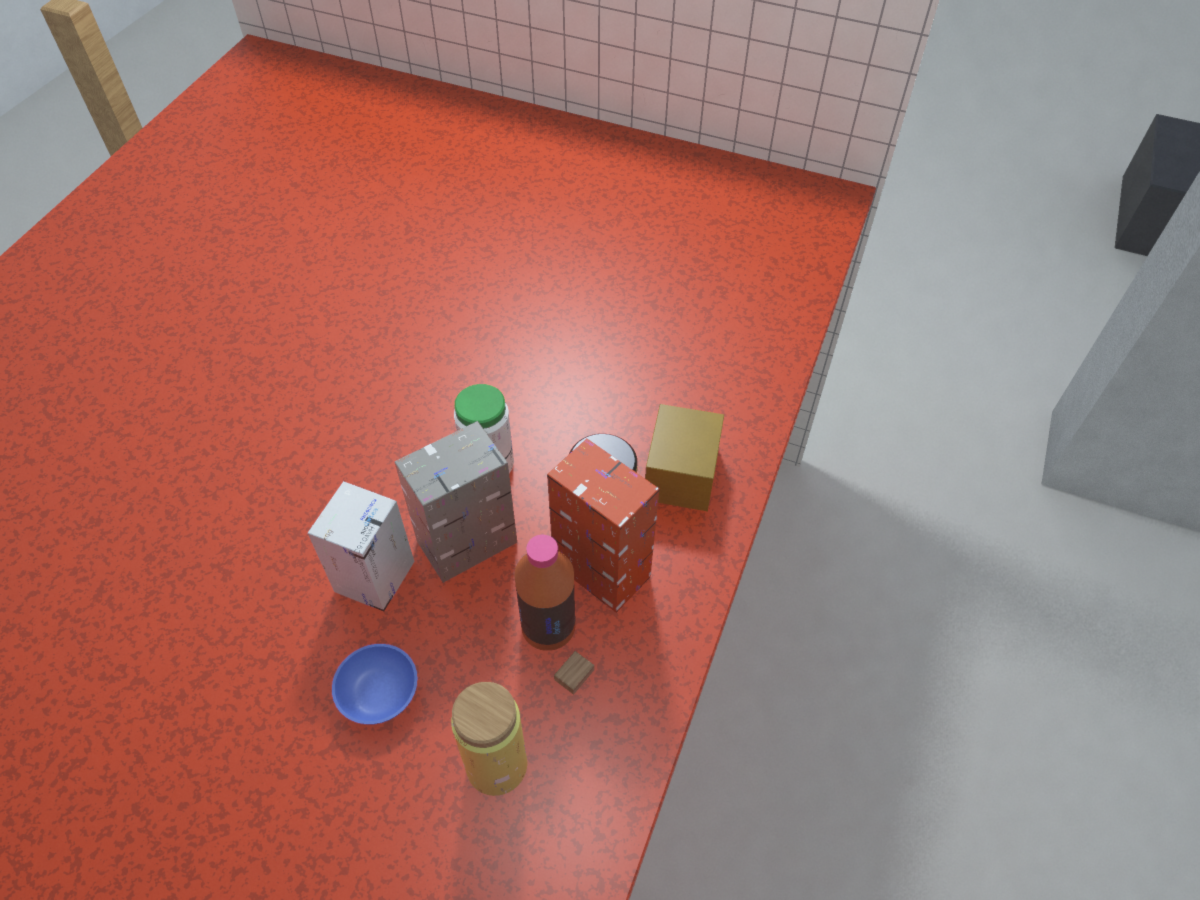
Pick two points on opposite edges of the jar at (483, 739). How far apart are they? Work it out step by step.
Real span ≈ 5.8 cm
Edges: (457, 744), (522, 733)
Span in pixels = √((522 − 457)² + (744 − 733)²) = 66 px
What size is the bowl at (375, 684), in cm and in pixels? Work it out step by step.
Real span ≈ 8.7 cm
Edges: (332, 684), (416, 684)
Span in pixels = 416 − 332 = 84 px
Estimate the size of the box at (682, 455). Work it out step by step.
Real span ≈ 11.7 cm
Edges: (674, 505), (690, 409)
Span in pixels = √((690 − 674)² + (505 − 409)²) = 97 px
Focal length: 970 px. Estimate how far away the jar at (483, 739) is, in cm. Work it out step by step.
Depth = focal length × real span ÷ span in pixels = 970 × 5.8 ÷ 66 = 85.2 cm
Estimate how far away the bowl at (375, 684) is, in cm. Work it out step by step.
Depth = focal length × real span ÷ span in pixels = 970 × 8.7 ÷ 84 = 100.5 cm
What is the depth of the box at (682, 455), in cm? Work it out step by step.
Depth = focal length × real span ÷ span in pixels = 970 × 11.7 ÷ 97 = 117.0 cm
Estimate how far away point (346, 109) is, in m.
1.635
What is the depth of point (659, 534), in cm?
114.2
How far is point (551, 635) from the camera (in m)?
1.024
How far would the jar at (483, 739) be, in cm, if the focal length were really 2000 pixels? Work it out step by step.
Depth = focal length × real span ÷ span in pixels = 2000 × 5.8 ÷ 66 = 175.8 cm
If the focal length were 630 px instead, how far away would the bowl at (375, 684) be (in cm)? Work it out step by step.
Depth = focal length × real span ÷ span in pixels = 630 × 8.7 ÷ 84 = 65.2 cm
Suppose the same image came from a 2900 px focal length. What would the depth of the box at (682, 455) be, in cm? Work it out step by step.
Depth = focal length × real span ÷ span in pixels = 2900 × 11.7 ÷ 97 = 349.8 cm
